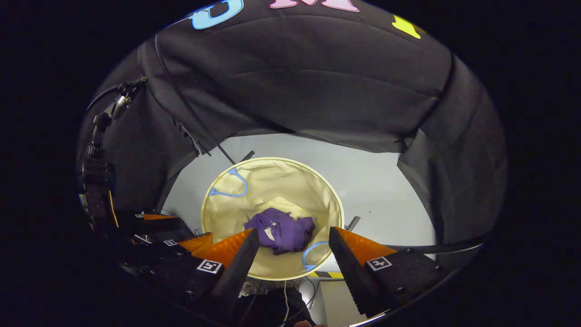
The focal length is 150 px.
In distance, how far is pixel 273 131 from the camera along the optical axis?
0.970 metres

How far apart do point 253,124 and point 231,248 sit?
0.910 m

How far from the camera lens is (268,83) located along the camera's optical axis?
0.580m

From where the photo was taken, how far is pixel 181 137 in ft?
3.189

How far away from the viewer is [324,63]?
439 mm

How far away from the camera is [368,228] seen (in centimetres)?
71.3

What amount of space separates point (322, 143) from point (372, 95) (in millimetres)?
514

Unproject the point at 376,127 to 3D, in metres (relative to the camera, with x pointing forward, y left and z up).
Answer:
(0.762, -0.527, 0.281)

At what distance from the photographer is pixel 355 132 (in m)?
0.848

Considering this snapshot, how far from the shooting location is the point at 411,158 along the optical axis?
758mm

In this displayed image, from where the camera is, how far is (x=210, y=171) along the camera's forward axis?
97.7 centimetres

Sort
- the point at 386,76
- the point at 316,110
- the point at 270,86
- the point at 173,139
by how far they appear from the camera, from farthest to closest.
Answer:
1. the point at 173,139
2. the point at 316,110
3. the point at 270,86
4. the point at 386,76

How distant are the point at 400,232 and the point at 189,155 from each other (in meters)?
1.743

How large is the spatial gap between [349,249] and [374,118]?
0.840 metres

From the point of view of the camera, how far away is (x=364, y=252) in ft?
0.278

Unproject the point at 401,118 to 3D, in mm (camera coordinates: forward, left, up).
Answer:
(640, -654, 332)

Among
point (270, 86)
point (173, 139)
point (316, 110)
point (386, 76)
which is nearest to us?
point (386, 76)

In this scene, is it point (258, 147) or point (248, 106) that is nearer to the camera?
point (248, 106)

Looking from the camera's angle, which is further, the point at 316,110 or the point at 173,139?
the point at 173,139

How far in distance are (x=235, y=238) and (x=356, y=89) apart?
0.739 meters

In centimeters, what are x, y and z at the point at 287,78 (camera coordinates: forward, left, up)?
(54.4, 2.1, 45.4)

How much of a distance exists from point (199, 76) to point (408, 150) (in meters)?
1.395

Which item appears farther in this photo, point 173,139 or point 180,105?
point 173,139
